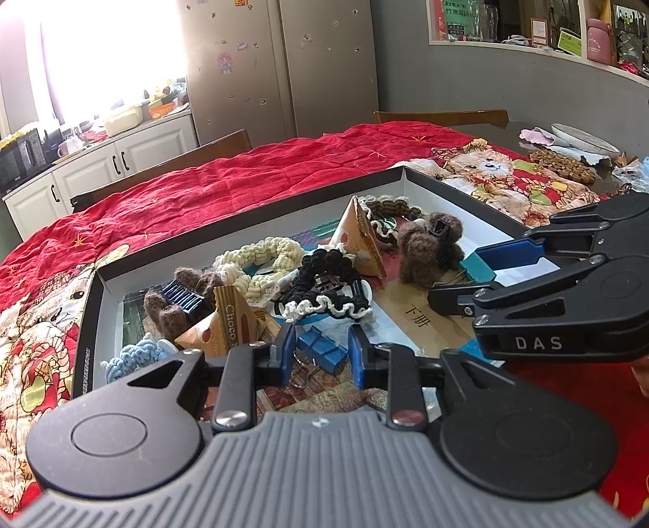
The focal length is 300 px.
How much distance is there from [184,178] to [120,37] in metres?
1.863

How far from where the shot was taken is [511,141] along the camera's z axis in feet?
1.790

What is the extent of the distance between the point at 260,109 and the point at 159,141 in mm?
621

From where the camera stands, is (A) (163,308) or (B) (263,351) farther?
(A) (163,308)

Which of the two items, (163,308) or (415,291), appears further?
(415,291)

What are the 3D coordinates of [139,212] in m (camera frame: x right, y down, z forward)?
(-0.251, -0.063, 0.358)

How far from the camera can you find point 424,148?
44.6 cm

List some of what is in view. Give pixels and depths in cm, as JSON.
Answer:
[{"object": "blue binder clip", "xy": [321, 350], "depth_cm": 15.6}]

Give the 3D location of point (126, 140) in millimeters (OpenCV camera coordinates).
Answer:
(-1040, -627, 1275)

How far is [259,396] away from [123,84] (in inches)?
83.84

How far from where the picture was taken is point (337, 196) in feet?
0.911

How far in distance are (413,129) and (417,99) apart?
86.8 cm

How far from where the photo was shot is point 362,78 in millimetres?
1280

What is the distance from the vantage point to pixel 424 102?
1179 millimetres

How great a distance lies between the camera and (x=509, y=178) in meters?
0.346

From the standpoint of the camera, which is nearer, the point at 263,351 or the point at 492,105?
the point at 263,351

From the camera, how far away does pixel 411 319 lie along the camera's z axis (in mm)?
181

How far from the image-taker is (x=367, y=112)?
54.37 inches
